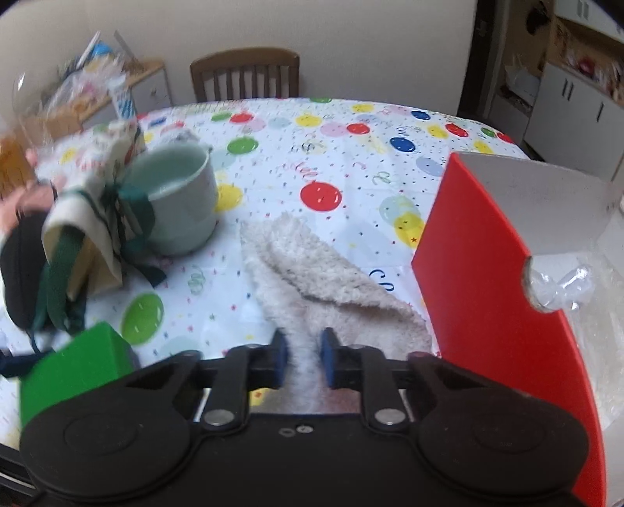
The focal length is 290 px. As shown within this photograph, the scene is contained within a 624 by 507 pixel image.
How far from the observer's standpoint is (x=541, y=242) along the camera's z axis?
220 mm

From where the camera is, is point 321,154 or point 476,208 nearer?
point 476,208

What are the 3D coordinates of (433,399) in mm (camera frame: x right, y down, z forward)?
(32, 34, 63)

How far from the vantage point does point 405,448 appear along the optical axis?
0.153ft

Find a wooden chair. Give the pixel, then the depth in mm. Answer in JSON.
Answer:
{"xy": [246, 74], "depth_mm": 957}

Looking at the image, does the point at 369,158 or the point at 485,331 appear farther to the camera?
the point at 369,158

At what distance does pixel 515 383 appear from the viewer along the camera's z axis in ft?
0.33

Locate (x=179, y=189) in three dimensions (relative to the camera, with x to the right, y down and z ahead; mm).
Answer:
(-90, -54, 187)

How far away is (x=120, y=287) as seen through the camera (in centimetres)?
21.7

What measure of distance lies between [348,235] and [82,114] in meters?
0.80

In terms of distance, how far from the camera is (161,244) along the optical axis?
0.22 metres

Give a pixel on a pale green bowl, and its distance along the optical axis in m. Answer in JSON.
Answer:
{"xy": [187, 203], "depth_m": 0.199}

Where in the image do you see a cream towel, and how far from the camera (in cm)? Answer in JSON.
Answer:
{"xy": [312, 269], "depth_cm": 15.9}

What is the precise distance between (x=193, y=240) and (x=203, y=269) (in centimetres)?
2.5

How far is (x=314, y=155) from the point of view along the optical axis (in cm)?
34.3

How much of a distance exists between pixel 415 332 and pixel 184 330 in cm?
15.5

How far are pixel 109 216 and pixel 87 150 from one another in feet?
0.19

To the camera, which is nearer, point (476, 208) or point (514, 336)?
point (514, 336)

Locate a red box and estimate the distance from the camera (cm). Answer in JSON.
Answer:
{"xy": [488, 273], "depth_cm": 12.8}

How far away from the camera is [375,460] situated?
4.4cm

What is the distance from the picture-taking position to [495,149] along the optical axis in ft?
1.28
